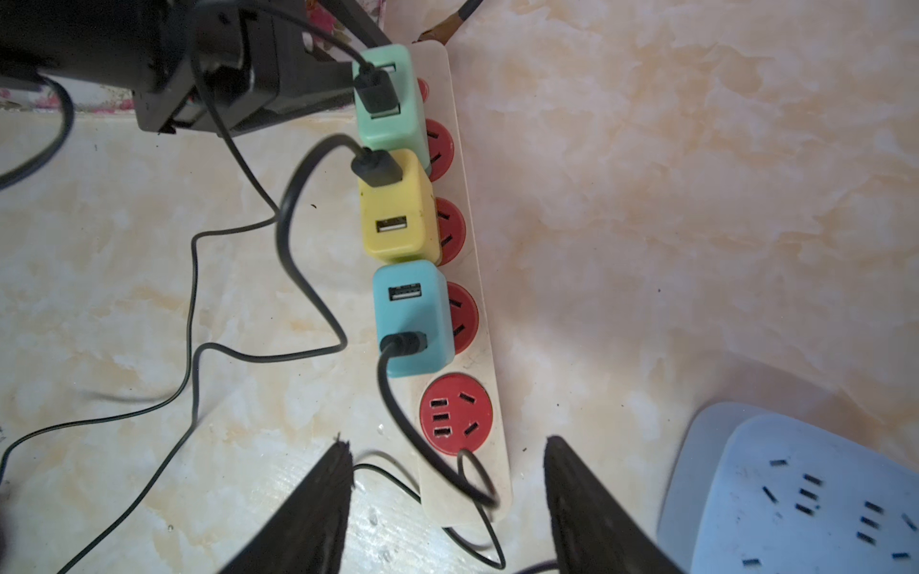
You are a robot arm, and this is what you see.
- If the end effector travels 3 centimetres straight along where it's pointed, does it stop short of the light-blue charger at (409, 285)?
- Yes
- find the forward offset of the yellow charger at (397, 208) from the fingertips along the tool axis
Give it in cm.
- 6.3 centimetres
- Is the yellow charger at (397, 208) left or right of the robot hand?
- Left
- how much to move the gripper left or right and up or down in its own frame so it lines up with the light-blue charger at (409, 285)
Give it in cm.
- Left by 1.5 centimetres, up by 2.9 centimetres
